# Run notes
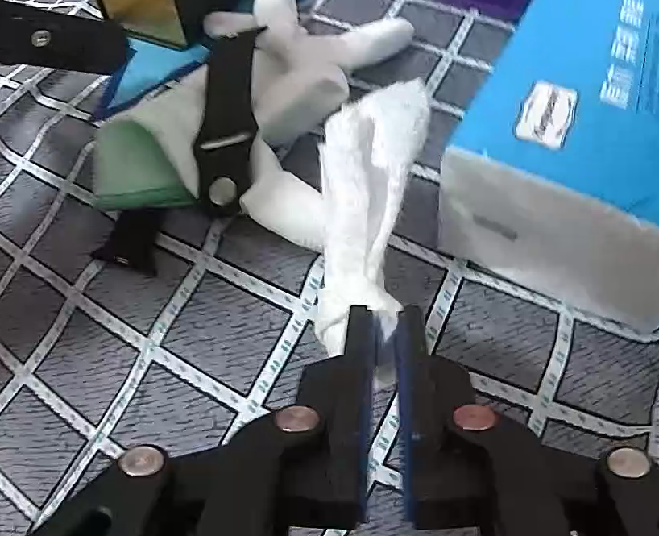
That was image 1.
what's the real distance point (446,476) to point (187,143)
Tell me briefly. Approximately 15.5 cm.
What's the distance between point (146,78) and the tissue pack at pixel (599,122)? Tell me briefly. Somewhere around 22.2 cm.
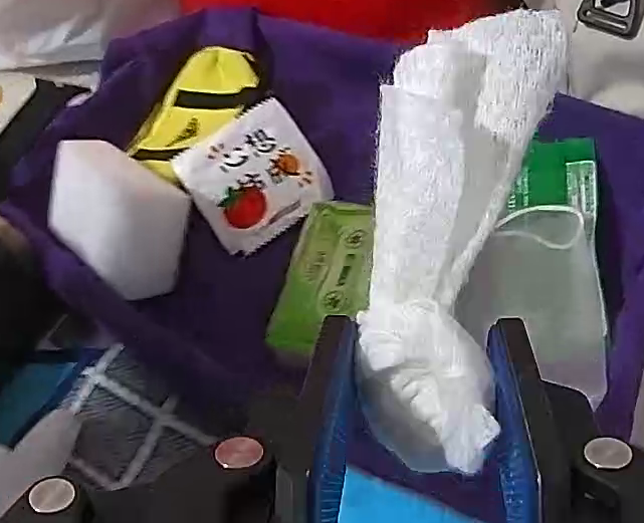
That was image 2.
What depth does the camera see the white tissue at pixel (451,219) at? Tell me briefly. Looks like 10.9 cm.
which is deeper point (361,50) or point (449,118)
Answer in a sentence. That's point (361,50).
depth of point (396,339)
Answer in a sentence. I'd say 11.0 cm.
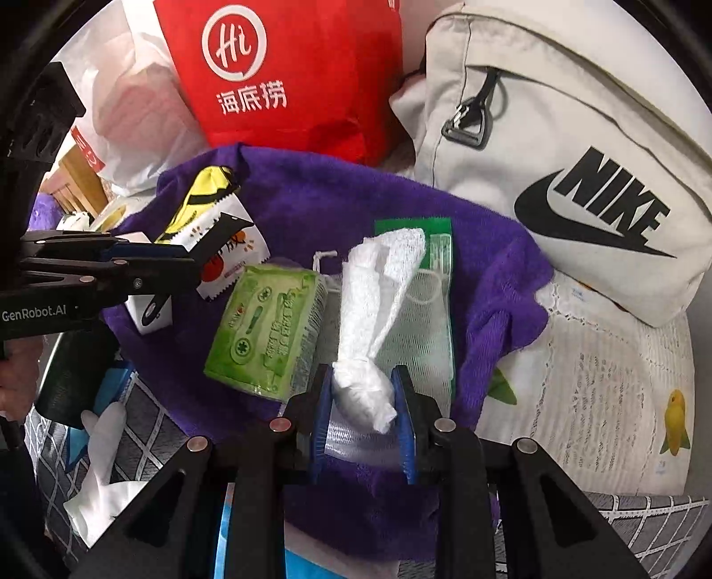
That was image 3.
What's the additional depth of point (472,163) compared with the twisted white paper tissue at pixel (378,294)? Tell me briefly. Something like 4.4 cm.
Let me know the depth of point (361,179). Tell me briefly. 19.6 cm or so.
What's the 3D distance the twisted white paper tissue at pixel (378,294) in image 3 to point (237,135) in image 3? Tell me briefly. About 26.5 cm apart.
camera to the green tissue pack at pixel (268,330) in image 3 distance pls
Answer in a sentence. That's 13.2 cm.
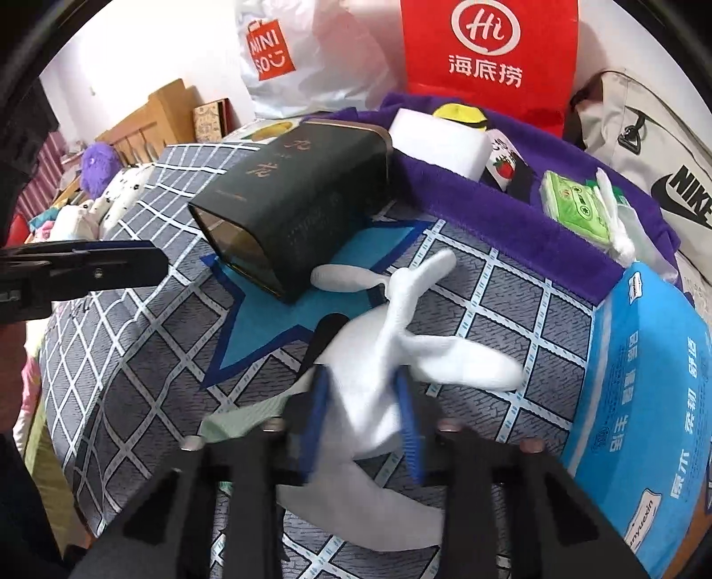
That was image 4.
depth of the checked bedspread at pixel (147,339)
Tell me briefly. Depth: 14.4 cm.
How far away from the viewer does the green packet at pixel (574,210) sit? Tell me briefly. Estimated at 14.7 cm.
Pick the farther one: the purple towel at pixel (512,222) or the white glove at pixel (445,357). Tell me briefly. Farther: the purple towel
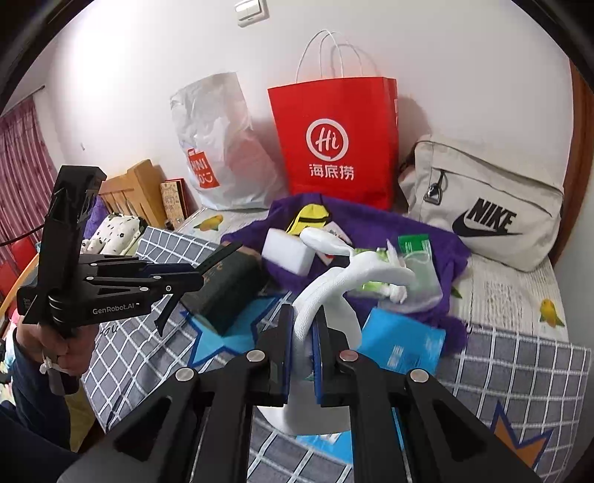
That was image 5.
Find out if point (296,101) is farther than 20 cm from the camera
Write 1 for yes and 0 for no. 1
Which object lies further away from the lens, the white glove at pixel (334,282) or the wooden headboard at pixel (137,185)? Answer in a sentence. I'd go with the wooden headboard.
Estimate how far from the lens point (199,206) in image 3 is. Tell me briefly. Close to 20.8 cm.
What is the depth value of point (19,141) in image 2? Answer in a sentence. It's about 21.2 cm away.
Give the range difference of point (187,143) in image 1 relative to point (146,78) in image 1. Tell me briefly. Something like -5.9 cm.
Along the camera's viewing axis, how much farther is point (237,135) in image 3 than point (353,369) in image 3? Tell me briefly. 13.1 cm behind.
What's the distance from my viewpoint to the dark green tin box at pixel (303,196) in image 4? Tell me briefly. Approximately 12.6 cm.
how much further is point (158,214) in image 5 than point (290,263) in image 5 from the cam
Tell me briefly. Estimated 56.2 cm.
